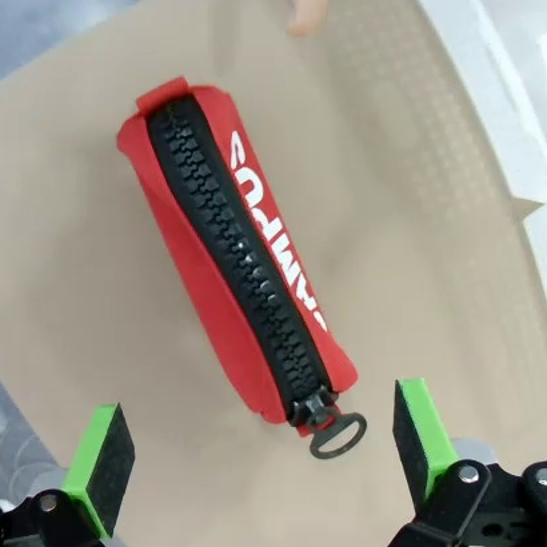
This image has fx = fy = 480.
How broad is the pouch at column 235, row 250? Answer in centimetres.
7.3 centimetres, roughly.
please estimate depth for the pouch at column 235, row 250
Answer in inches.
Looks like 8.9 inches.
